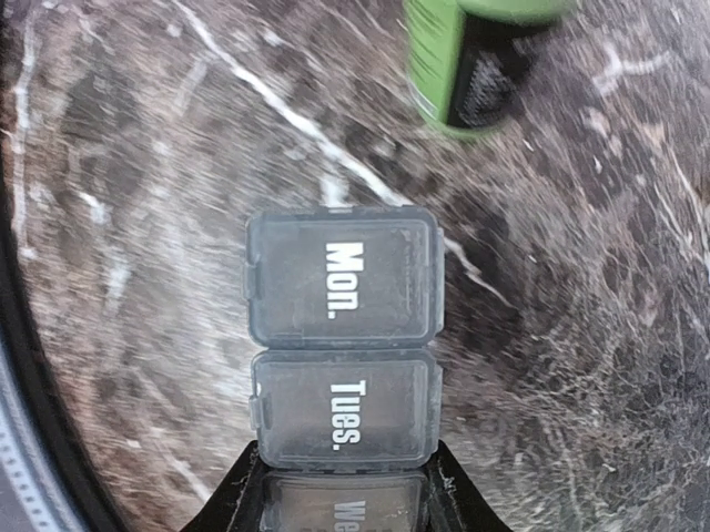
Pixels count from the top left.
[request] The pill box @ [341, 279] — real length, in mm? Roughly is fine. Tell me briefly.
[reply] 39 mm.
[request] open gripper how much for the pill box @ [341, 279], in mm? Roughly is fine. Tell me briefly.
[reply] My estimate is 27 mm.
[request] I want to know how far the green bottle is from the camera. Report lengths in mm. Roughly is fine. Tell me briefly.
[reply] It's about 89 mm away.
